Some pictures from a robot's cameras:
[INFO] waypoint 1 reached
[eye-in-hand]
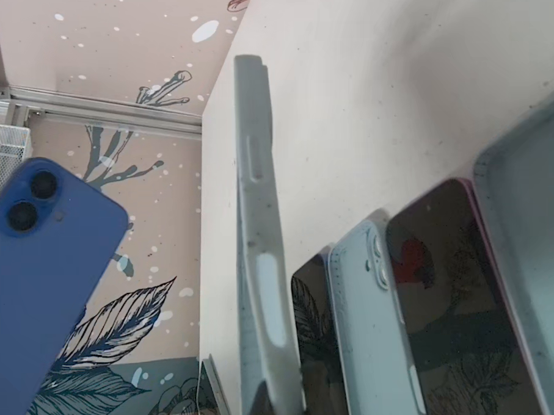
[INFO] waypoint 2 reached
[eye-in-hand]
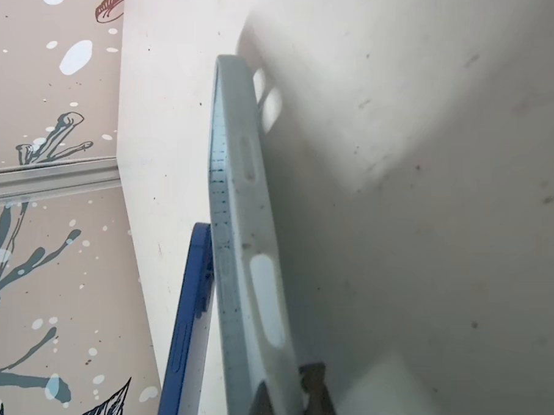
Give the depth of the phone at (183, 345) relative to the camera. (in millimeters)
177
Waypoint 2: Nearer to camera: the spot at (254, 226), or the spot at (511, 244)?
spot at (511, 244)
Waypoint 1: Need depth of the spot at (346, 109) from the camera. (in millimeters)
330
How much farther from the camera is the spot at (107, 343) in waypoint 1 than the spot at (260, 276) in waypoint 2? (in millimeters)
672
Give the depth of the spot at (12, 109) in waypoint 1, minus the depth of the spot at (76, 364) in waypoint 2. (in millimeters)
147
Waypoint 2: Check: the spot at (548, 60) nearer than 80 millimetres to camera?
Yep.
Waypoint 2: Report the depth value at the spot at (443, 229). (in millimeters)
90
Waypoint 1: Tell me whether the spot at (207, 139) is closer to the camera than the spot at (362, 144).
Nope.
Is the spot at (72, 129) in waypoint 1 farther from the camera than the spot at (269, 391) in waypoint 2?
Yep.
